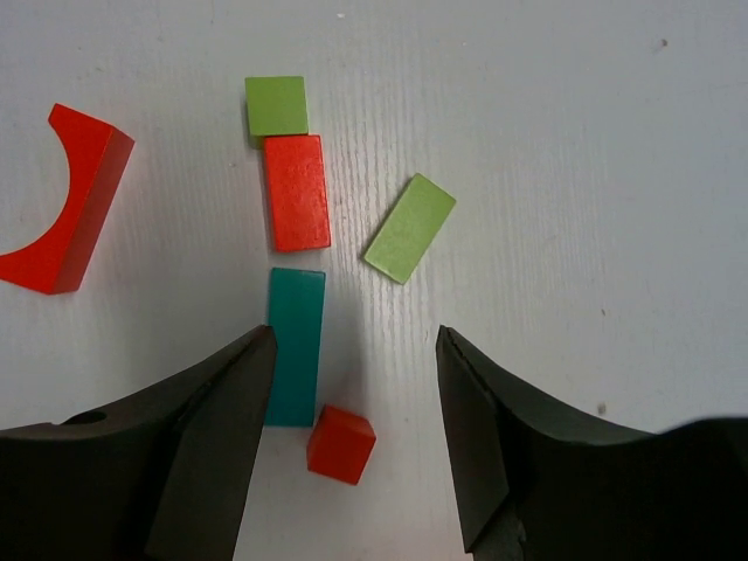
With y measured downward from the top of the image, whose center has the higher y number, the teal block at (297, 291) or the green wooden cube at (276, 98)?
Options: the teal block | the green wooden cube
the teal block
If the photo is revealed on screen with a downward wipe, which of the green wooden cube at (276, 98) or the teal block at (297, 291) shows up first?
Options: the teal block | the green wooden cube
the green wooden cube
